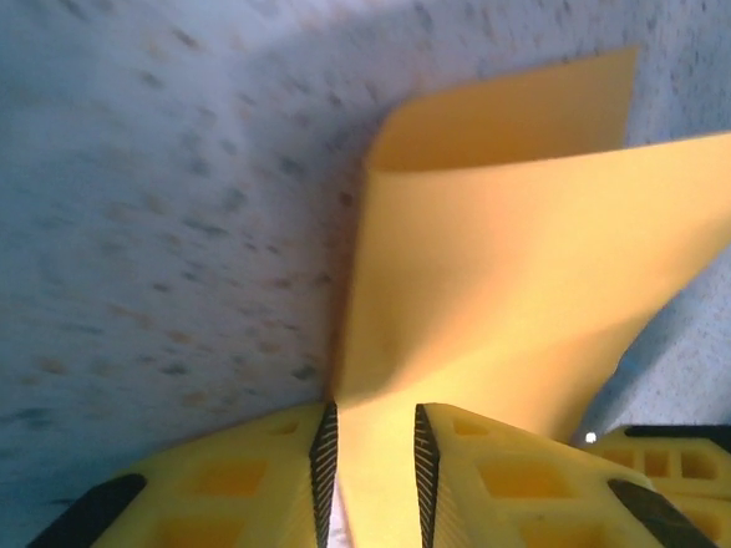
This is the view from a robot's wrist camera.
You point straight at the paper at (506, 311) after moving 3.0 cm to the right and 0.8 cm up.
